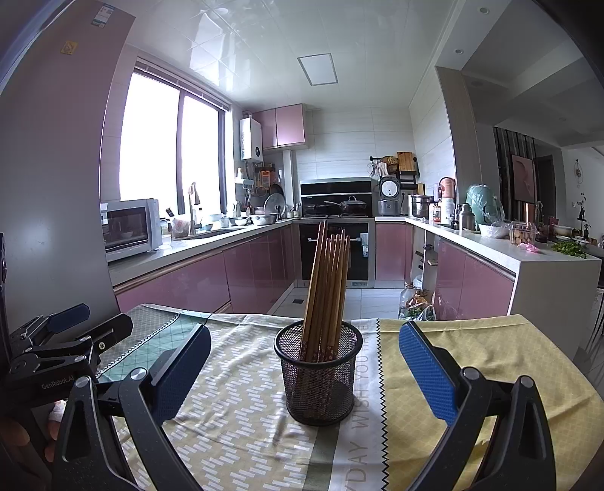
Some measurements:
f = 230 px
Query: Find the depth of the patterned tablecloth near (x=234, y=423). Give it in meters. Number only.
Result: 0.211
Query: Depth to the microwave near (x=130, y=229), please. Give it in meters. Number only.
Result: 0.799
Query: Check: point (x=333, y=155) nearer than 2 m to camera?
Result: No
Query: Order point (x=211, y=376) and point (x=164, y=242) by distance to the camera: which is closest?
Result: point (x=211, y=376)
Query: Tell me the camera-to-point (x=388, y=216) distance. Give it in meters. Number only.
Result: 2.364
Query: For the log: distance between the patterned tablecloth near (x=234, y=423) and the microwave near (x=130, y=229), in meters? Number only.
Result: 0.946
